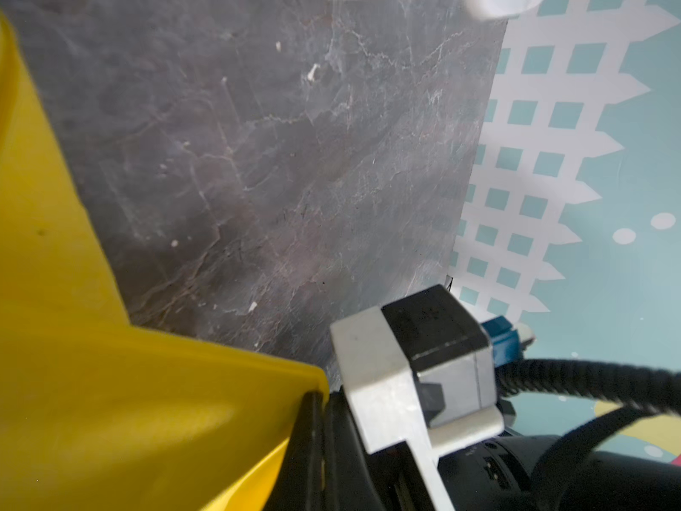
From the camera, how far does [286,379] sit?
0.09 m

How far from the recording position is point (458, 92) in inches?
10.95

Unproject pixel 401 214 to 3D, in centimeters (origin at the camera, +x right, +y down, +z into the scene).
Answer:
(5.1, -3.3, 24.4)

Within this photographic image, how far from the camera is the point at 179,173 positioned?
0.08 m

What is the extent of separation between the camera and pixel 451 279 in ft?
1.86

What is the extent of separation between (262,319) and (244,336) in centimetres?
1.2

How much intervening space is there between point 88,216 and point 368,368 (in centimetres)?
8.4

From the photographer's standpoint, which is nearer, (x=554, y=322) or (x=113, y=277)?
(x=113, y=277)

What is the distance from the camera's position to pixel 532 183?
0.44 meters

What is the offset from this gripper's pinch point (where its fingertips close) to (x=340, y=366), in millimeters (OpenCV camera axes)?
(7, -15, -4)

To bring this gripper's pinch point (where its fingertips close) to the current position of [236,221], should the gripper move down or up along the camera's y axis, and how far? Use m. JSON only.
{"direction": "up", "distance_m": 0.060}

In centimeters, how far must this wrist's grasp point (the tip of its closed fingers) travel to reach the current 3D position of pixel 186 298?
5.8

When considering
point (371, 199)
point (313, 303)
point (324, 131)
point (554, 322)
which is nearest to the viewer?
point (324, 131)

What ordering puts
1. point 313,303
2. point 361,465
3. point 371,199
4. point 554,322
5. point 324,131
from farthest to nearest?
point 554,322
point 371,199
point 313,303
point 324,131
point 361,465

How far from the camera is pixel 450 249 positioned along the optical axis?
0.47 meters

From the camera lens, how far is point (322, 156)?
0.14m

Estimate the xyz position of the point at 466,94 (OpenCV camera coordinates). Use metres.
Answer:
(0.129, -0.156, 0.299)

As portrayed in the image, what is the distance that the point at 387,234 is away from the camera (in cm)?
23.1

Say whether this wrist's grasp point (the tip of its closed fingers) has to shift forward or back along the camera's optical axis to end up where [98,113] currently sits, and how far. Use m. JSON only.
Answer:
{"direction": "back", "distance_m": 0.034}

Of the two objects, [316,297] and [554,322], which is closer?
[316,297]

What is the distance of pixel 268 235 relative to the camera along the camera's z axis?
11.9cm

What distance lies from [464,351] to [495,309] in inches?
20.49

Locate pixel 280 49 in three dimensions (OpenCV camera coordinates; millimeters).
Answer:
(-21, -68, 97)

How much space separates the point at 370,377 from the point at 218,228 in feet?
0.22

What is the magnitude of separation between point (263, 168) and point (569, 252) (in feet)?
1.65

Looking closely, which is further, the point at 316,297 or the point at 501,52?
the point at 501,52

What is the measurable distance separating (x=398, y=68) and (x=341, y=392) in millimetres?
167
